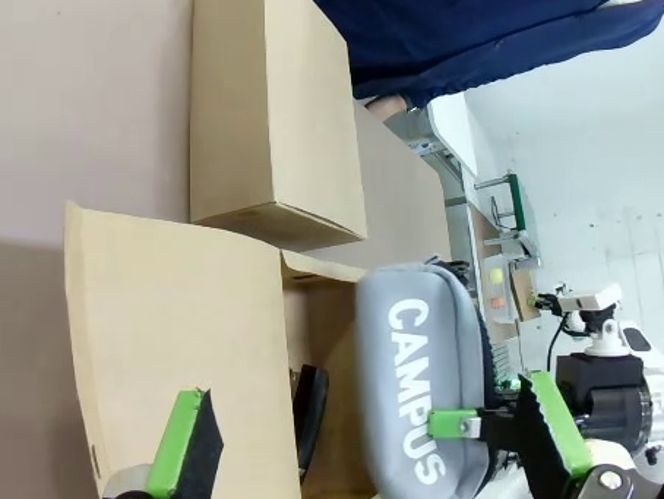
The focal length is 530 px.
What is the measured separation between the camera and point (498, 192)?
2.79 meters

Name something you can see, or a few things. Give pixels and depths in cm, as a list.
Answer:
- smaller closed cardboard box [275, 106]: 41.9 cm
- pencil case [417, 385]: 39.8 cm

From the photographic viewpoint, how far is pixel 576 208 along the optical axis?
3365 mm

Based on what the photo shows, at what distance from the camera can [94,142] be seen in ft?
1.13

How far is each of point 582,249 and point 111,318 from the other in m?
3.58

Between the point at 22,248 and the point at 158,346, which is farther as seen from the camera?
the point at 22,248

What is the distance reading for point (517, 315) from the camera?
246.1 cm

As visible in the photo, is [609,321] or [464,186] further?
[464,186]

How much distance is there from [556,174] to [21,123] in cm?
364.0

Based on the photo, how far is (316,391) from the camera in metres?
0.49

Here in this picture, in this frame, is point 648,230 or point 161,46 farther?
point 648,230

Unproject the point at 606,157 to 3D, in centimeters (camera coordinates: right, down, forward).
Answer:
(189.4, -64.6, 330.5)

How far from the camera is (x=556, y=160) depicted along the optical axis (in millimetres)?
3454

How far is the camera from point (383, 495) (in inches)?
14.95

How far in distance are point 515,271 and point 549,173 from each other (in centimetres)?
110.0

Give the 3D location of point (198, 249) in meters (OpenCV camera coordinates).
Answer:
(-0.076, 0.000, 0.297)

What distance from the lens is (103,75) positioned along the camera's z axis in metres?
0.36

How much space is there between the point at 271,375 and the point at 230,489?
0.09 m
